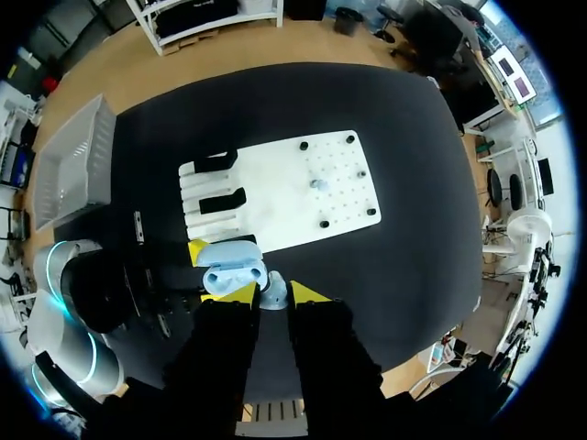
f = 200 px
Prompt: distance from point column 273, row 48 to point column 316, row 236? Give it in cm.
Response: 160.8 cm

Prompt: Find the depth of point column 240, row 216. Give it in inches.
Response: 10.7 in

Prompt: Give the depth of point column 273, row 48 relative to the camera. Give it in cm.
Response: 112.8 cm

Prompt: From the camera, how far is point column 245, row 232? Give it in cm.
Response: 27.1 cm

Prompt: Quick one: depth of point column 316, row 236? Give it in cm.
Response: 27.7 cm

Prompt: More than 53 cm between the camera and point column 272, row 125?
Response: No

